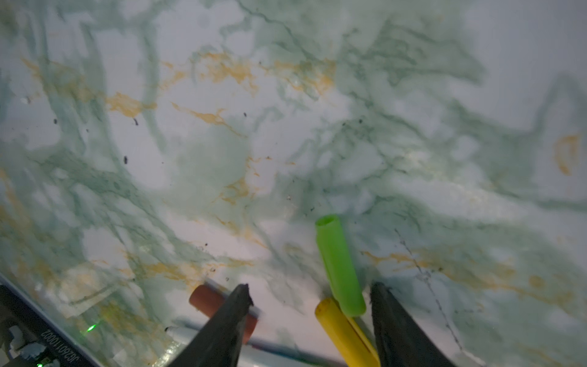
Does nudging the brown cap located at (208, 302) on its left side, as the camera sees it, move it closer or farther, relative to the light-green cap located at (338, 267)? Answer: Closer.
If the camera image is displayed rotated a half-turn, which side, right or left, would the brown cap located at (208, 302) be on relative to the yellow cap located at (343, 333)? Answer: Right.
